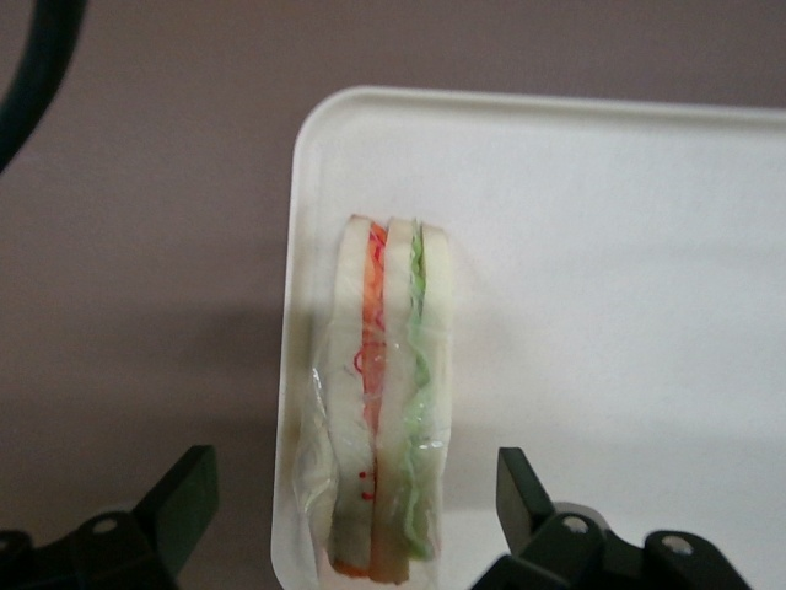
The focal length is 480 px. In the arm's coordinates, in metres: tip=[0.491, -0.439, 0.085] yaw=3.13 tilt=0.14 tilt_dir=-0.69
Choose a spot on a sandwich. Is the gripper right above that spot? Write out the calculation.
Sandwich: at (381, 393)
Going straight down, the gripper lands at: (369, 435)
Offset right in the picture ≈ 0.004 m
Offset up in the picture ≈ 0.014 m
Picture right, in the arm's axes = (cos(yaw), sin(yaw)) = (cos(3.13), sin(3.13)) = (-1.000, 0.012)
Picture up, in the arm's axes = (-sin(yaw), cos(yaw)) = (-0.012, -1.000)
Move = offset right * picture right + offset up * picture up = 0.004 * (-1.000, 0.012) + 0.014 * (-0.012, -1.000) = (-0.004, -0.014) m
Target = tip + move = (0.491, -0.439) + (-0.004, -0.014) = (0.487, -0.453) m
Length of the move = sqrt((-0.004)^2 + (-0.014)^2) = 0.015 m
Lined up (within 0.02 m)? 0.015 < 0.02, so yes
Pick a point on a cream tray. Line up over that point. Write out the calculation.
Cream tray: at (614, 246)
Going straight down, the gripper lands at: (369, 435)
Offset right in the picture ≈ 0.108 m
Offset up in the picture ≈ 0.072 m
Picture right, in the arm's axes = (cos(yaw), sin(yaw)) = (cos(3.13), sin(3.13)) = (-1.000, 0.012)
Picture up, in the arm's axes = (-sin(yaw), cos(yaw)) = (-0.012, -1.000)
Move = offset right * picture right + offset up * picture up = 0.108 * (-1.000, 0.012) + 0.072 * (-0.012, -1.000) = (-0.109, -0.071) m
Target = tip + move = (0.491, -0.439) + (-0.109, -0.071) = (0.382, -0.510) m
Length of the move = sqrt((-0.109)^2 + (-0.071)^2) = 0.130 m
Lined up to begin with (within 0.02 m)? 0.130 >= 0.02, so no
